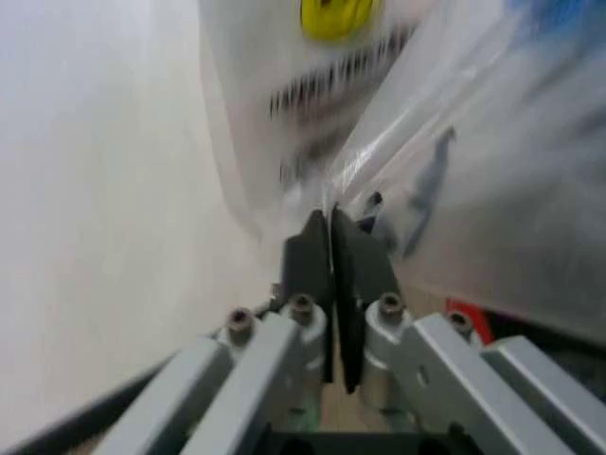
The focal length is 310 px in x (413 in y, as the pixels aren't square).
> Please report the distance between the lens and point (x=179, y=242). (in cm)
The camera is 42.9 cm from point (x=179, y=242).
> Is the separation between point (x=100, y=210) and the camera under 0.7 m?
Yes
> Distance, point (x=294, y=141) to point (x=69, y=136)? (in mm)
I'd say 248 mm.
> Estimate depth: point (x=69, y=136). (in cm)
It's 33.6 cm away.
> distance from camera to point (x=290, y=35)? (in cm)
Depth: 32.2 cm.
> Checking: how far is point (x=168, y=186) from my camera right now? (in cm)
39.5 cm or so.
